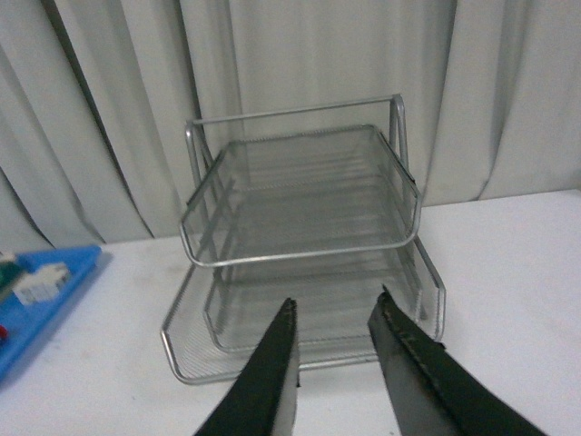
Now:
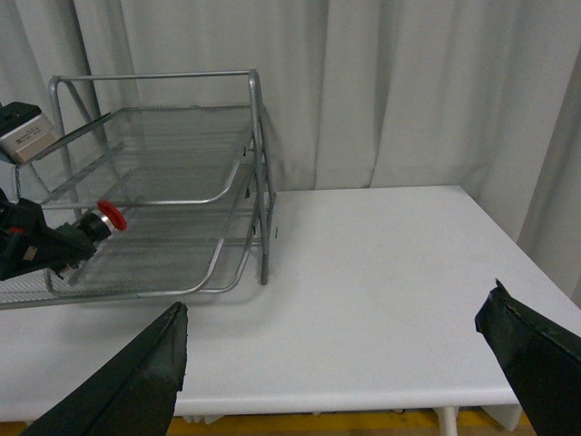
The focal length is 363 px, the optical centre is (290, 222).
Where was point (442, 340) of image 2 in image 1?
hidden
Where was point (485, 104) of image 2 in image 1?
[503, 112]
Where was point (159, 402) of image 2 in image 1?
on the gripper
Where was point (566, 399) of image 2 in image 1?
on the gripper
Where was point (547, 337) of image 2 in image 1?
on the gripper
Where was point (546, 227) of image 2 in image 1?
out of view
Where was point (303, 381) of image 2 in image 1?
out of view
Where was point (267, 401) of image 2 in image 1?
out of view
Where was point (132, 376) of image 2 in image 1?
on the gripper
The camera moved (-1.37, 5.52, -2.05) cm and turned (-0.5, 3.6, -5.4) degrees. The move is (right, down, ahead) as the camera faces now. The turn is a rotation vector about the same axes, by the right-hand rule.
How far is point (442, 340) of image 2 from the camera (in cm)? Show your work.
Same point in image 1: hidden, so can't triangulate
Depth by eye ≈ 41.7 cm
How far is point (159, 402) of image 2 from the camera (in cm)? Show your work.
Same point in image 1: it moves with the camera, so can't triangulate
Depth by eye ≈ 8.2 cm
